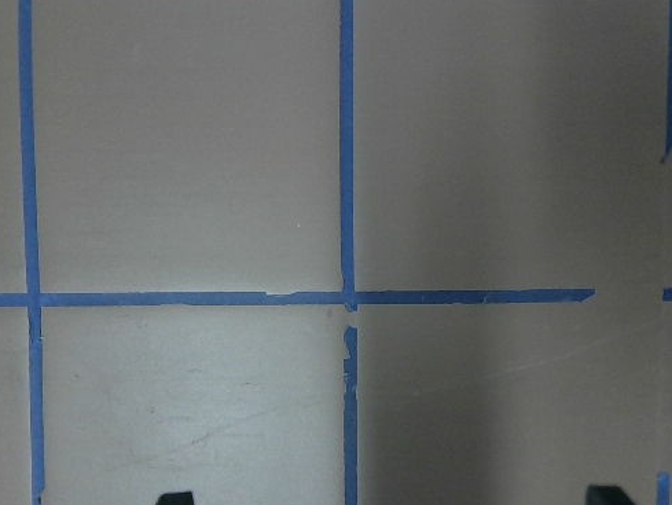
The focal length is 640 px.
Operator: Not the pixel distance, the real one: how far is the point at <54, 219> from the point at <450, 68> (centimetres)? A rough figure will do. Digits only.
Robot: 32
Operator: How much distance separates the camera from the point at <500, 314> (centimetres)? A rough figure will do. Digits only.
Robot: 48
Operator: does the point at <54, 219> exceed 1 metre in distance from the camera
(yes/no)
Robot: no
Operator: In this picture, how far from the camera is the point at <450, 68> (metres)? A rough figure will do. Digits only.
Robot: 0.48
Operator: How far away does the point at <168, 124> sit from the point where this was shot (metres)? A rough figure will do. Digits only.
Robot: 0.48
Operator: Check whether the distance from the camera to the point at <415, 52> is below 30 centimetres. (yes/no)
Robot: no
